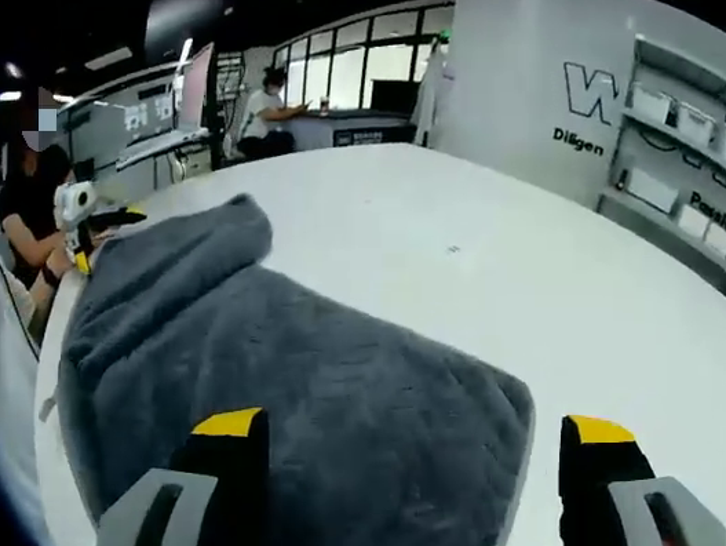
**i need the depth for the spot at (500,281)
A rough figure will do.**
About 0.3 m.

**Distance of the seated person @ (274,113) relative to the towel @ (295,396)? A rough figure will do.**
About 2.9 m.

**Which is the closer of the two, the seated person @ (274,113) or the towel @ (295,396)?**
The towel.

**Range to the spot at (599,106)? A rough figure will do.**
About 1.4 m.

